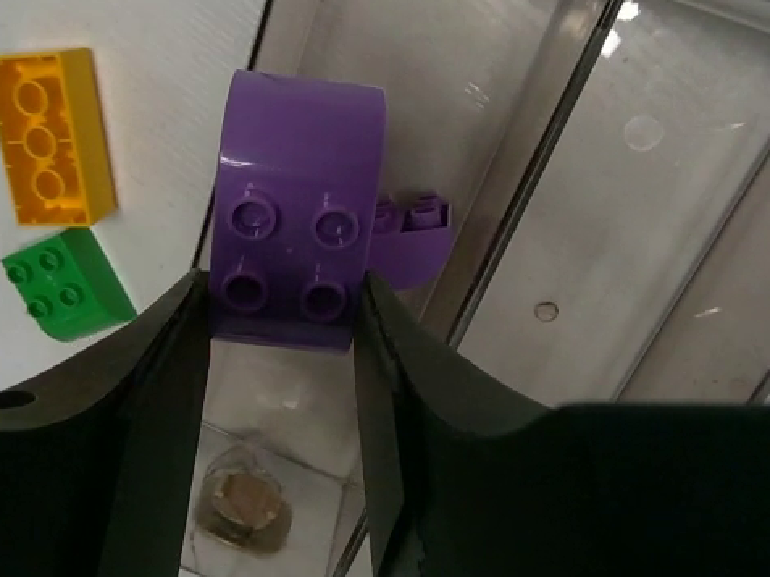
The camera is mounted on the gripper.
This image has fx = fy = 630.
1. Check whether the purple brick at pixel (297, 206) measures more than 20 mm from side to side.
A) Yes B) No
A
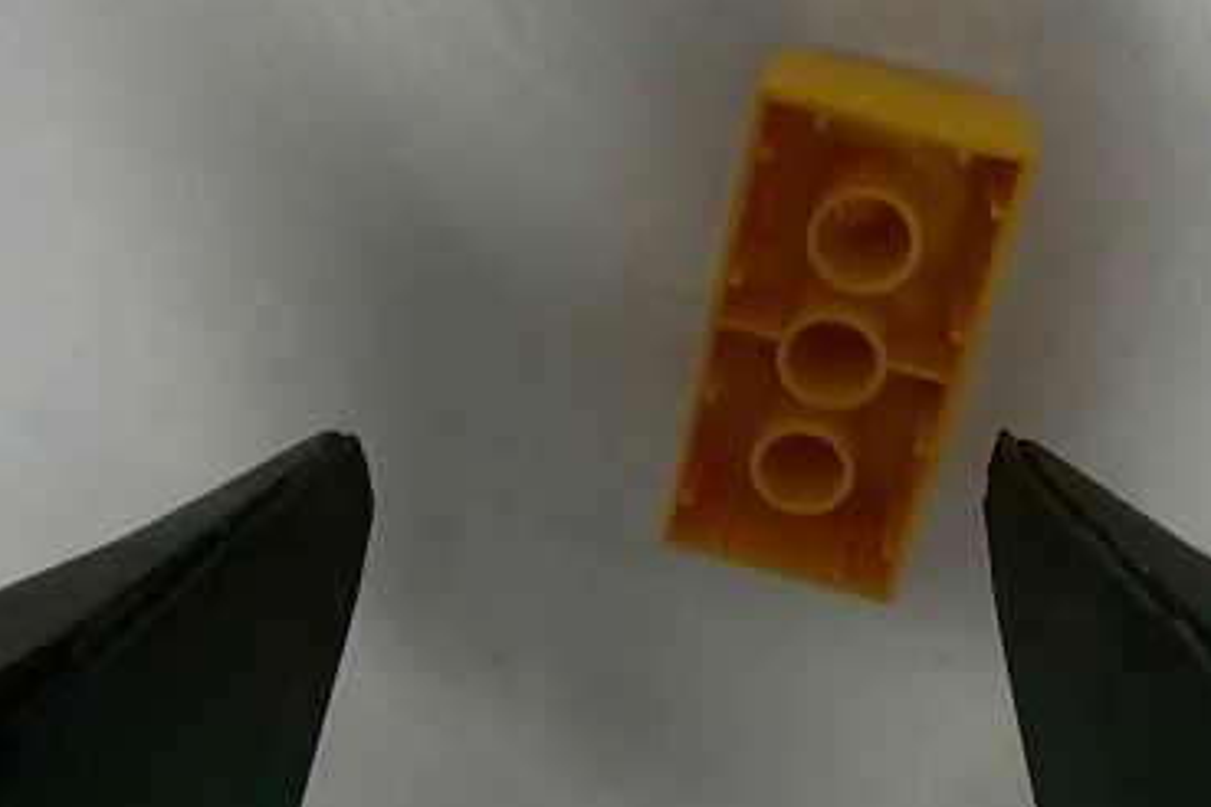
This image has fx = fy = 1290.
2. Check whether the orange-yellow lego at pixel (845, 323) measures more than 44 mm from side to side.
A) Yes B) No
B
